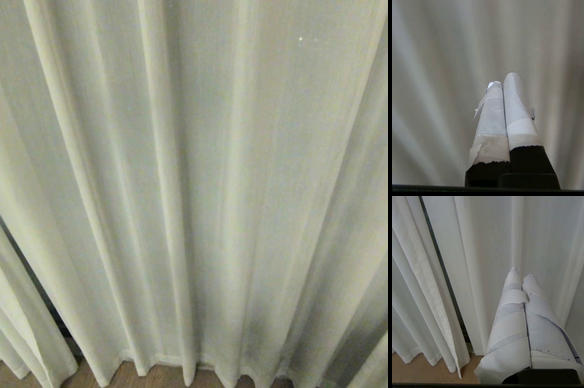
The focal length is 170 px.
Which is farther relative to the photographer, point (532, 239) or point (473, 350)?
point (473, 350)

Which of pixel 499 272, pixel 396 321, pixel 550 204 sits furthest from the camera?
pixel 396 321

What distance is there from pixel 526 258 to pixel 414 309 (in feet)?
2.063

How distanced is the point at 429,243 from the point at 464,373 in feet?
2.939

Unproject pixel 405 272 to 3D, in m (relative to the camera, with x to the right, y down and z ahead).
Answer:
(-0.317, -0.074, 0.697)

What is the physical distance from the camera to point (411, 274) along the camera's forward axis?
70.6cm

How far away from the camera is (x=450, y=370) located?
1146 mm

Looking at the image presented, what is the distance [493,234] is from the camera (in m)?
0.623

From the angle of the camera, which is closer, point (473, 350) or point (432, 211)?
point (432, 211)

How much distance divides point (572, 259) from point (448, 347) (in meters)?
0.803

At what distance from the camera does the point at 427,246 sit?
0.672 meters

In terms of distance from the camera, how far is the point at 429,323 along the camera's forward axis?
878 millimetres

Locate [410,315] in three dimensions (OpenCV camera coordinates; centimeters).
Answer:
(-39.8, 12.4, 93.6)

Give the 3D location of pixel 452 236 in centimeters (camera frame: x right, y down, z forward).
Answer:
(-12.6, -20.0, 63.3)

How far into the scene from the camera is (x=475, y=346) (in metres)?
1.161

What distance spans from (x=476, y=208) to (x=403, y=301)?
57.7 centimetres

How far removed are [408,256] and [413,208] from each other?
160 millimetres

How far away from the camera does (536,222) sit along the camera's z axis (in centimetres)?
56.5

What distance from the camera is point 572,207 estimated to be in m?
0.508

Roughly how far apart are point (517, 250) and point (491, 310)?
0.359 metres

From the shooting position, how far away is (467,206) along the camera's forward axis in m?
0.521

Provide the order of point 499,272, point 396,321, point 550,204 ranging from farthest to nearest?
point 396,321
point 499,272
point 550,204
